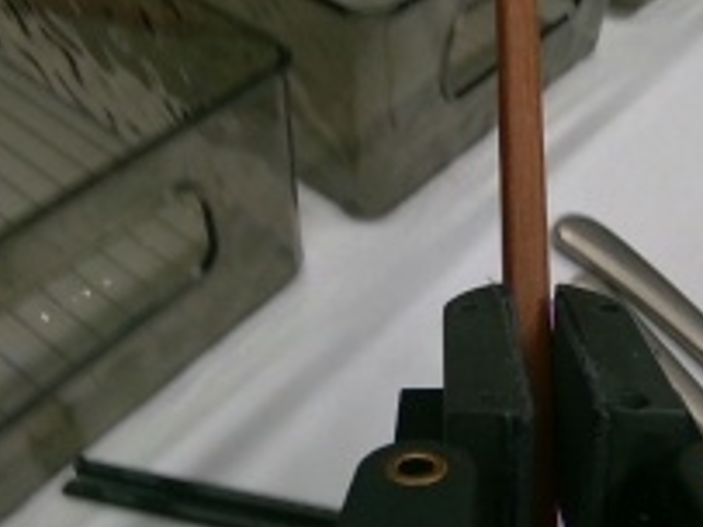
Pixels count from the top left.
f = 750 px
Find the depth of pixel (233, 157). No need to be exact. Answer: 184 millimetres
From where this photo was taken, how far away is the brown wooden chopstick at (521, 147)? No need to be exact. Answer: 103 millimetres
Estimate the extra distance from the camera to pixel (479, 140) compared with pixel (597, 462). No need to be exact. Answer: 209 millimetres
